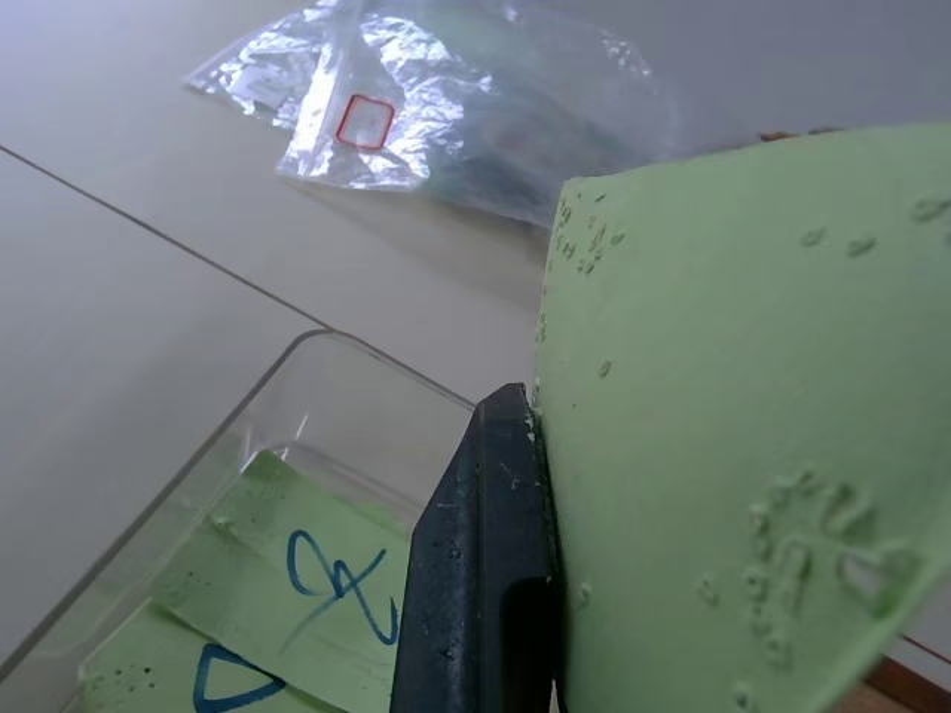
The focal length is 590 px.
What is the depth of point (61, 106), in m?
0.281
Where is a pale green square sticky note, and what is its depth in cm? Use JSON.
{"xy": [289, 575], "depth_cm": 15.2}
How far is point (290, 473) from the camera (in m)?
0.174
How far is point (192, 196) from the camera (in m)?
0.275
